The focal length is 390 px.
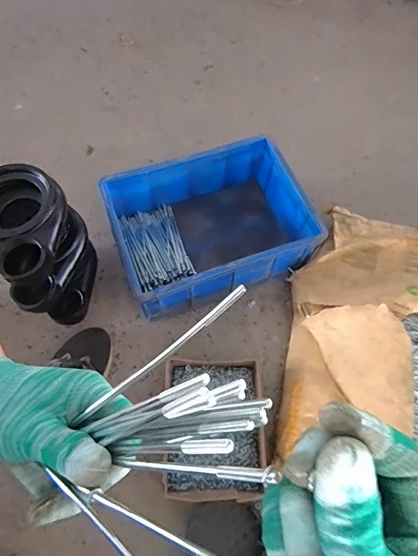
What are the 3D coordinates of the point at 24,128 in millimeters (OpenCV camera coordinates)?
(-486, -395, 1042)

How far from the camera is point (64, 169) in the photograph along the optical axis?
1.01 meters

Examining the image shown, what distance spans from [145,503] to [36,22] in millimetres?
1361

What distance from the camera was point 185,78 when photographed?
1.13 meters

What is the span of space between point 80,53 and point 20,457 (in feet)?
3.89

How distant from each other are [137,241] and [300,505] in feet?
2.48

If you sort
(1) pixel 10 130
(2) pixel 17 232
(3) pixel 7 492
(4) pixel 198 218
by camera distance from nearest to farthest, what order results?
(2) pixel 17 232 → (3) pixel 7 492 → (4) pixel 198 218 → (1) pixel 10 130

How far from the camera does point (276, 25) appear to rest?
123.2 cm

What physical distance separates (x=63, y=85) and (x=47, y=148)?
20.3 centimetres

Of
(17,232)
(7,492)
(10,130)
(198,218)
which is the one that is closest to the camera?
(17,232)

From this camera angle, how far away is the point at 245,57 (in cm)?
117.9

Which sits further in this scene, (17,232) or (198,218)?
(198,218)

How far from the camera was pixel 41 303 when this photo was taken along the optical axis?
66.4cm

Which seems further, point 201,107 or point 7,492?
point 201,107

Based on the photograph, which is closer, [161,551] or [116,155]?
[161,551]

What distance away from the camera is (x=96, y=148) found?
1.03 m

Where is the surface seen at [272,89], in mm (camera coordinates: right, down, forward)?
(183, -541, 1136)

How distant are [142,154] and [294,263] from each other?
53.0 centimetres

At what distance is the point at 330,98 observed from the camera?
43.80 inches

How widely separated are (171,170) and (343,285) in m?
0.44

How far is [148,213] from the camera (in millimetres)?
939

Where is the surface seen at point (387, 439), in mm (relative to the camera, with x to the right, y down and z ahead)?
(79, 71, 172)

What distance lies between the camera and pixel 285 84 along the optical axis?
1141 millimetres
